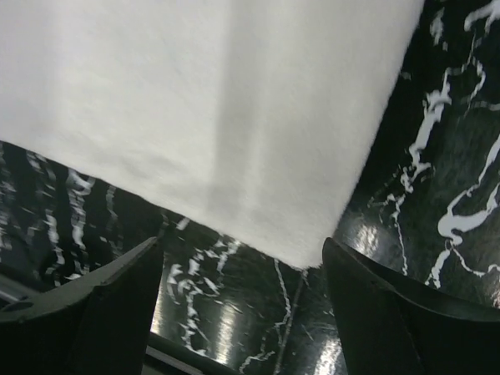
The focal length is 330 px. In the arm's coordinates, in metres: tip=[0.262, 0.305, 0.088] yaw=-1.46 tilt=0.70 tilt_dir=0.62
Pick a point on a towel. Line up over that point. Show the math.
Towel: at (232, 112)
Spot straight below the gripper: (282, 208)
Gap right in the image ~ -0.036 m
Gap up in the image ~ 0.058 m
Image right, in the arm's axes = (cos(yaw), sin(yaw)) = (cos(-1.46), sin(-1.46)) = (0.111, -0.994)
Image up, in the arm's axes = (-sin(yaw), cos(yaw)) = (0.994, 0.111)
Move = gap right * image right + gap up * image up = -0.036 * (0.111, -0.994) + 0.058 * (0.994, 0.111) = (0.054, 0.042) m
Target = tip + move = (0.262, 0.305) + (0.054, 0.042) = (0.316, 0.347) m
Distance to move = sqrt(0.054**2 + 0.042**2) = 0.068 m
Lined up already (within 0.02 m)? 0.068 >= 0.02, so no
